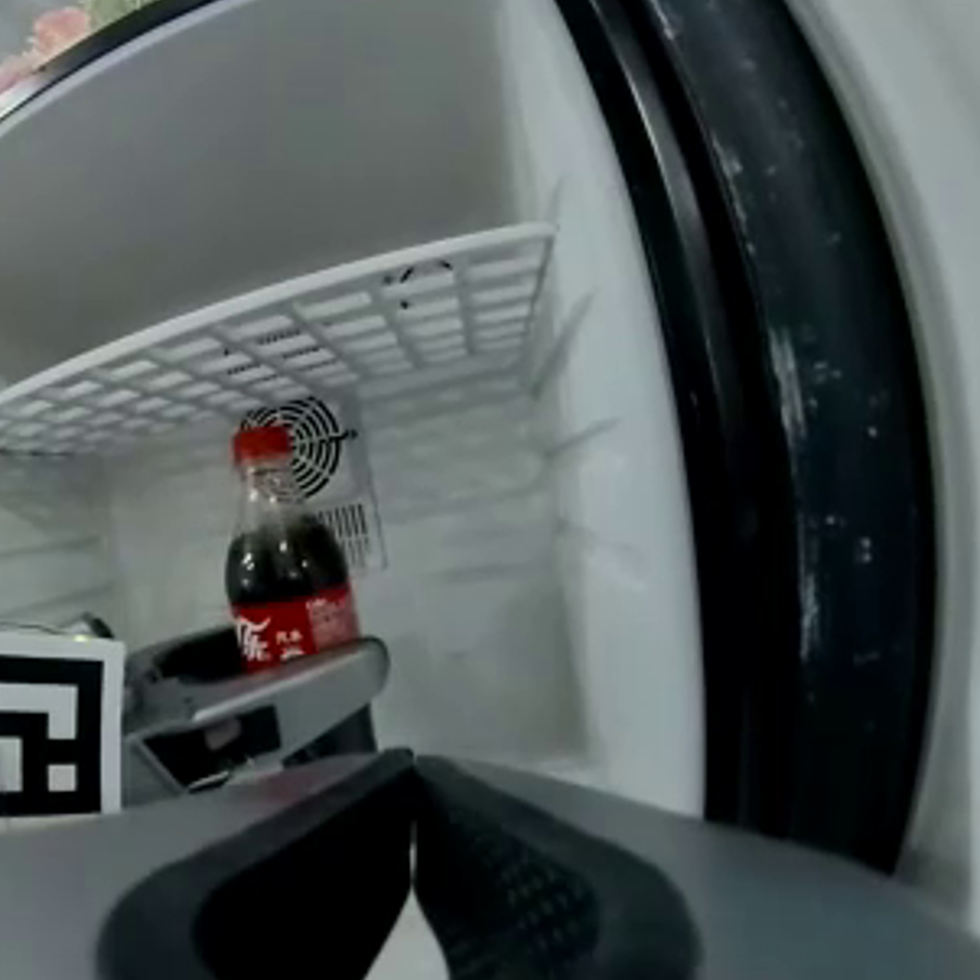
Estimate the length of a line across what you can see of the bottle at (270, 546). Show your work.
Physical size ≈ 5.1 cm
Endpoints: (230, 554), (332, 534)
Size in pixels = √((332 - 230)² + (554 - 534)²) = 104 px
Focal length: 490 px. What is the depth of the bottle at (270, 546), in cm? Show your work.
Distance from the camera = focal length · physical size / size in pixels = 490 · 5.1 / 104 = 24.0 cm
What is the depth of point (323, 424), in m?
0.344
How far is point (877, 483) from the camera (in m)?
0.066
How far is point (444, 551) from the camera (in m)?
0.349
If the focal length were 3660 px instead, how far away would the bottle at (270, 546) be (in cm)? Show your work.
Distance from the camera = focal length · physical size / size in pixels = 3660 · 5.1 / 104 = 179.5 cm
